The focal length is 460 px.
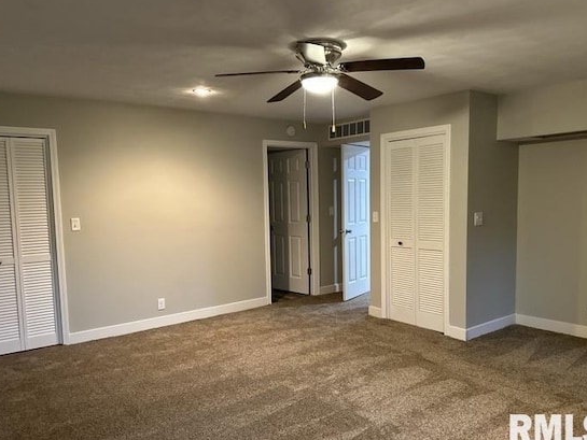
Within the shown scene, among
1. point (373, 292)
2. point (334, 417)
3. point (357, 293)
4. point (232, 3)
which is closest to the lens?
point (232, 3)

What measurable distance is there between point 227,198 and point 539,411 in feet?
11.9

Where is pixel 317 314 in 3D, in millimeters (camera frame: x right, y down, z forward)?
(269, 1074, 5173)

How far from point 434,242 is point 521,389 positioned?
1.60m

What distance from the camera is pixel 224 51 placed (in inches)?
112

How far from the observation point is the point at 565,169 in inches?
168

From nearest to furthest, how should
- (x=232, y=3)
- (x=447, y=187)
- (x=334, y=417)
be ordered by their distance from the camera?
(x=232, y=3), (x=334, y=417), (x=447, y=187)

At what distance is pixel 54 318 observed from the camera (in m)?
4.28

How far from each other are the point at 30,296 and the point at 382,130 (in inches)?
147

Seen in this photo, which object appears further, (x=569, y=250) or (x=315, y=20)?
(x=569, y=250)

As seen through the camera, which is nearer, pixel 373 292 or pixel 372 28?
pixel 372 28

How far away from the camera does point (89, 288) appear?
14.4ft

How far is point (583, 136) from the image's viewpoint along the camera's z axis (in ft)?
13.4

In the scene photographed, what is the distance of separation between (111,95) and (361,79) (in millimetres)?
2226

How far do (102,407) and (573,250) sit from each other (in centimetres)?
418

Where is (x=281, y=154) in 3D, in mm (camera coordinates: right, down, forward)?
(-164, -911, 6349)

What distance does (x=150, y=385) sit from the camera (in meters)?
3.35

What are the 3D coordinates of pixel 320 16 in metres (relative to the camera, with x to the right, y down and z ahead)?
(0.14, -1.03, 2.32)

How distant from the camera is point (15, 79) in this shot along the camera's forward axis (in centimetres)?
348

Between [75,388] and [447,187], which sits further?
[447,187]

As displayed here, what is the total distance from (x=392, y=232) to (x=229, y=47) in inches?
108

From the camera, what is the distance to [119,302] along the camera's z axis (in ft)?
14.9

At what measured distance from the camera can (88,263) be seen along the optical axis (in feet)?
14.3
